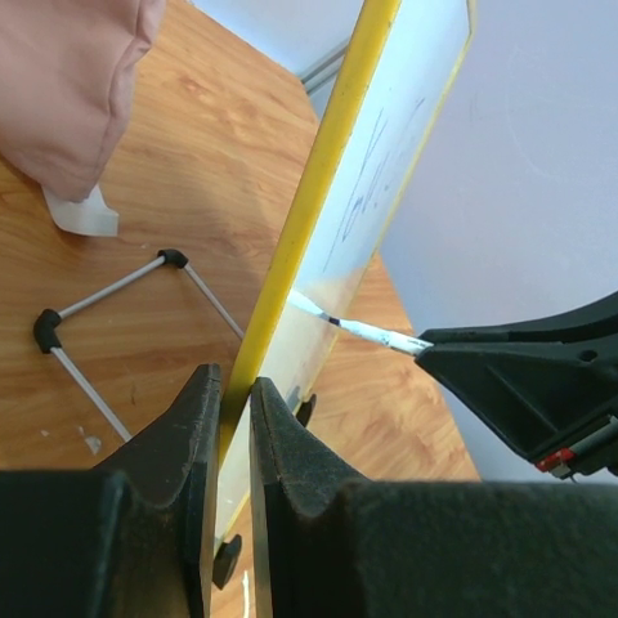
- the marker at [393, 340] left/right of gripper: right
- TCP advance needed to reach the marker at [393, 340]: 10.6 centimeters
